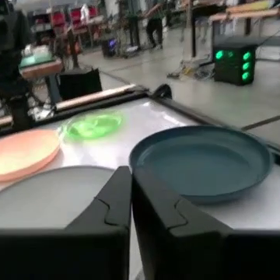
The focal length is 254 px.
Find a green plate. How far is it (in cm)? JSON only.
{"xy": [92, 123], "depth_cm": 62.9}
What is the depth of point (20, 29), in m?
0.46
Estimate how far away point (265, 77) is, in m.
3.43
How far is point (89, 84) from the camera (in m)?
2.76
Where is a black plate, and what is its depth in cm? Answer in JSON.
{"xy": [202, 162], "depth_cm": 40.0}
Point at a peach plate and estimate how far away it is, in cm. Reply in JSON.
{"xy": [15, 152], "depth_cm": 57.4}
